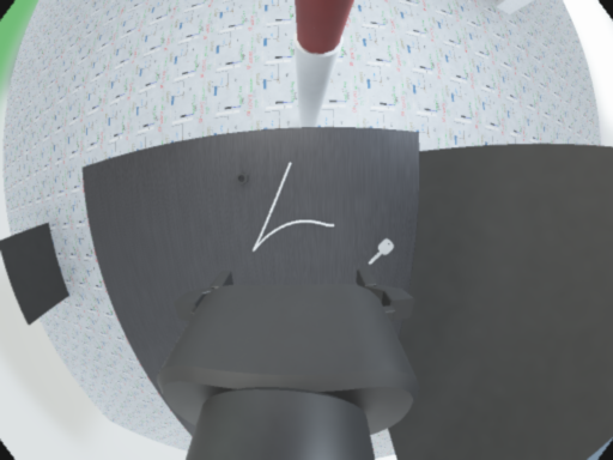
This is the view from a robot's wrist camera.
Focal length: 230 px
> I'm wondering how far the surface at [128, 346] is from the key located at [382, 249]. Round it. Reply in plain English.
~266 centimetres
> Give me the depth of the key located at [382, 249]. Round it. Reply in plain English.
Somewhere near 43 centimetres.
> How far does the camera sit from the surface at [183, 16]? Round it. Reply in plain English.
It's about 98 centimetres away.
